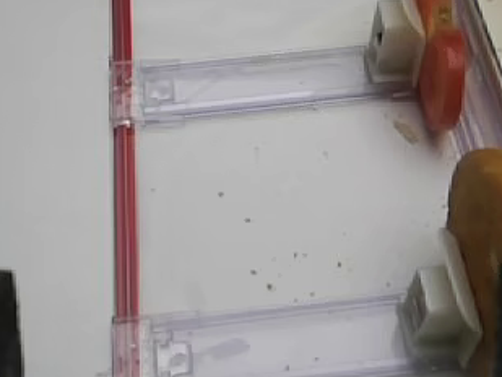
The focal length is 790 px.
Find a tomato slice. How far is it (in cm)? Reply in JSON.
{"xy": [442, 65], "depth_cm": 35.0}
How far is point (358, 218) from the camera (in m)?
0.365
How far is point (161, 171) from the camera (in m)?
0.380
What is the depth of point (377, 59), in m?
0.390
